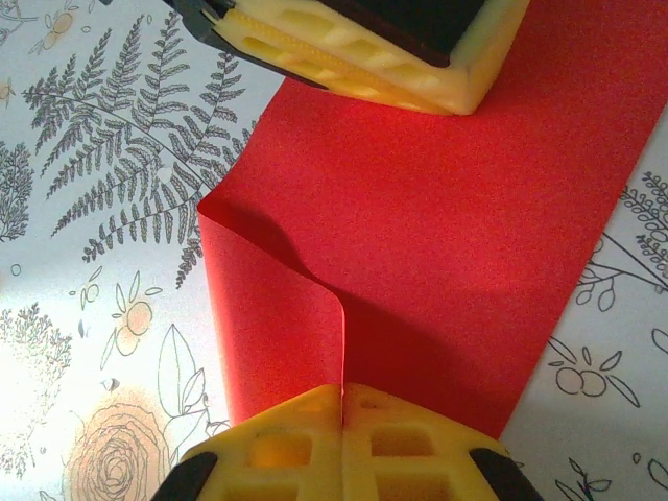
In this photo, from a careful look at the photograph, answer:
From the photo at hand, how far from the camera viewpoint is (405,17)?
0.061 m

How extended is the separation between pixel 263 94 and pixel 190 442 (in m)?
0.106

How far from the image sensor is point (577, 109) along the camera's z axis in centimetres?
9.3

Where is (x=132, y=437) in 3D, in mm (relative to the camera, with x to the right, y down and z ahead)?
(-60, 55, 117)

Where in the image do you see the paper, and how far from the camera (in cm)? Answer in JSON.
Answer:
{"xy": [449, 240], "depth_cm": 9.6}

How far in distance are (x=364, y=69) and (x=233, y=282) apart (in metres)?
0.066

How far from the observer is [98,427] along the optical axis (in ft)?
0.403

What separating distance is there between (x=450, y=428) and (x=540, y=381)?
27mm

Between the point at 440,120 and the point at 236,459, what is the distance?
8.8 cm

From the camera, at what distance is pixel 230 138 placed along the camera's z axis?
13.2 cm

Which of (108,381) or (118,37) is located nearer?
(108,381)

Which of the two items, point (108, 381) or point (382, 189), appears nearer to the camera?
point (382, 189)

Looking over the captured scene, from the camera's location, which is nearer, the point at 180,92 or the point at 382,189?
the point at 382,189

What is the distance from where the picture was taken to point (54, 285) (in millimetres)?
146

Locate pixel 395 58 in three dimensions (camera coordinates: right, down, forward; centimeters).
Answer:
(1.0, -3.4, 7.3)

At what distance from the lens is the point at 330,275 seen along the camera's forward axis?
10.6 centimetres

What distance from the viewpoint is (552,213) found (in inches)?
3.53

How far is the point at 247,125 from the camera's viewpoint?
0.130 meters
